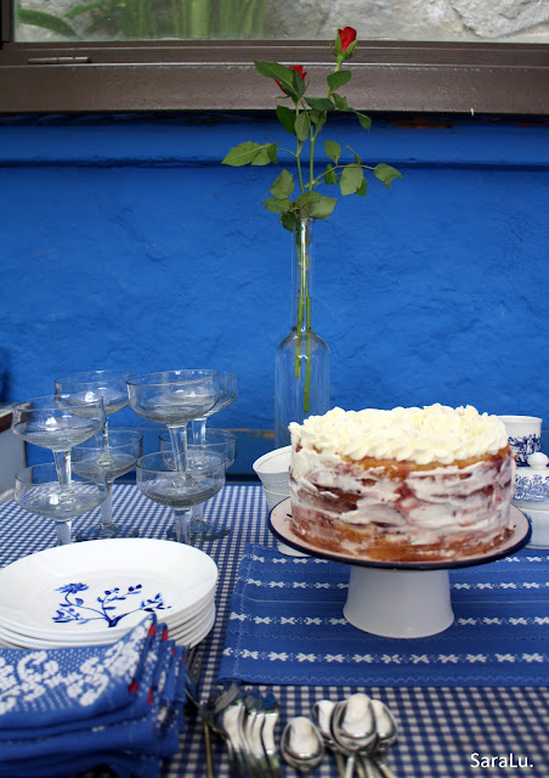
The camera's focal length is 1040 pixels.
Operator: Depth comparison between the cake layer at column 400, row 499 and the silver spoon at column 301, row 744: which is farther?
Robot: cake layer
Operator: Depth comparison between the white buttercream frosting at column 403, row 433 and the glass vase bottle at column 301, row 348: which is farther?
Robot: glass vase bottle
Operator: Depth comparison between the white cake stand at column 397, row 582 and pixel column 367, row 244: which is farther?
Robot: pixel column 367, row 244
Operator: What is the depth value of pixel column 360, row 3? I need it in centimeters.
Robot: 197.5
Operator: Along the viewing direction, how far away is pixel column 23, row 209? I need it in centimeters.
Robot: 196.2
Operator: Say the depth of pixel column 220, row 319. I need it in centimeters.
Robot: 198.3
